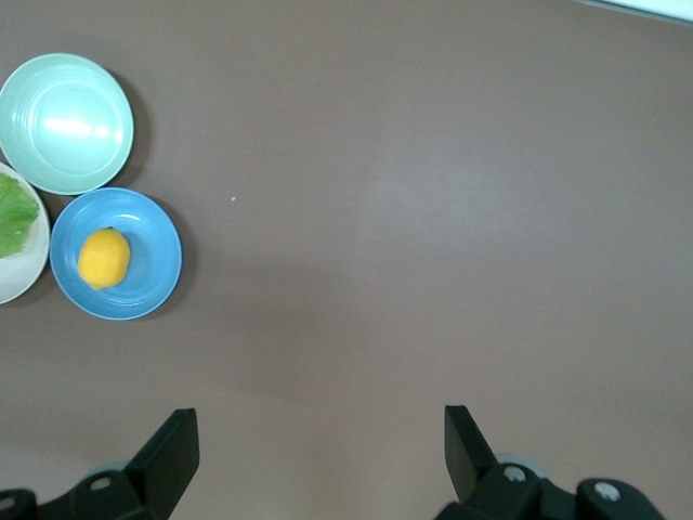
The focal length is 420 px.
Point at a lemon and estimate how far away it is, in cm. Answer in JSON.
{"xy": [105, 257], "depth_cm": 58.5}
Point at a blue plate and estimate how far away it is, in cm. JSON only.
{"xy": [151, 285], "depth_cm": 64.1}
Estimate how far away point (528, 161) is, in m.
0.623
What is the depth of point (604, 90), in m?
0.610
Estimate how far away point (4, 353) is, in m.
0.673
